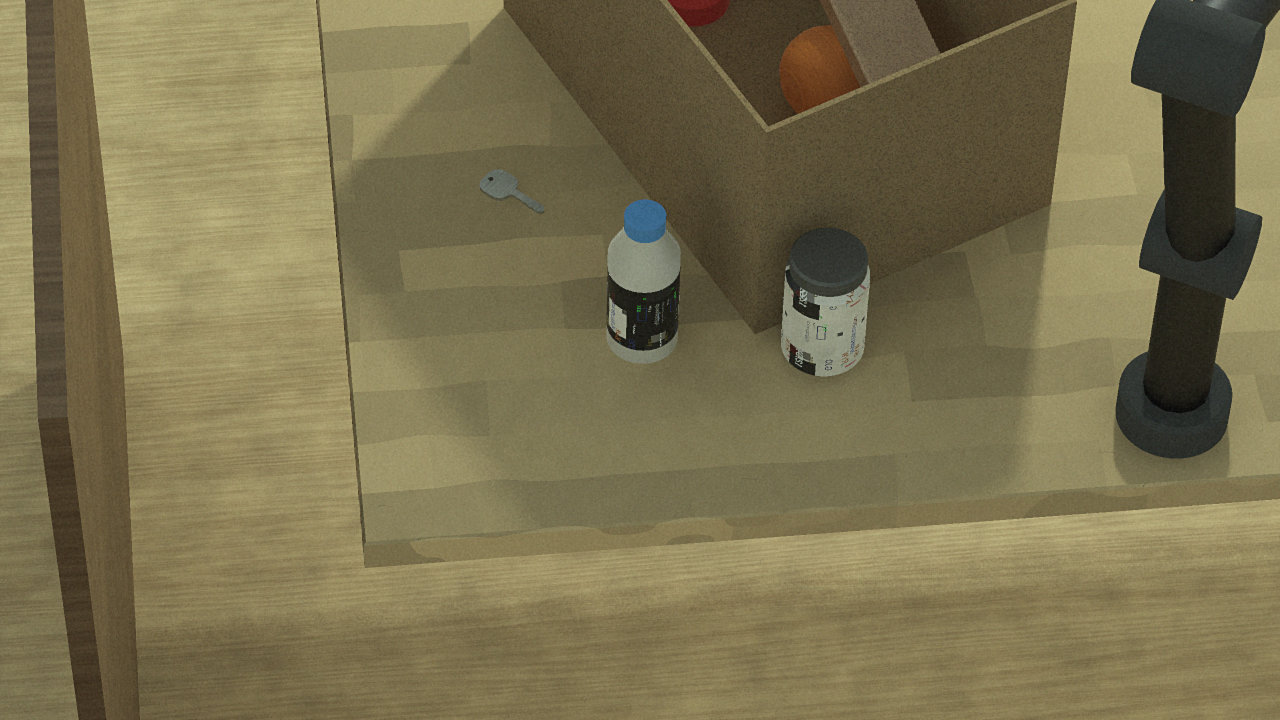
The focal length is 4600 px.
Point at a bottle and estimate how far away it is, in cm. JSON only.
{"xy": [643, 286], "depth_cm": 328.9}
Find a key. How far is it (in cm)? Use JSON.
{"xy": [506, 189], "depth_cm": 345.8}
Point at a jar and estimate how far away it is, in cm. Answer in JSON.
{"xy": [825, 302], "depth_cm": 328.2}
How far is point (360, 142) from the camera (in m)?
3.490
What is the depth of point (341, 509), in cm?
423.2
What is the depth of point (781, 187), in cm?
326.2
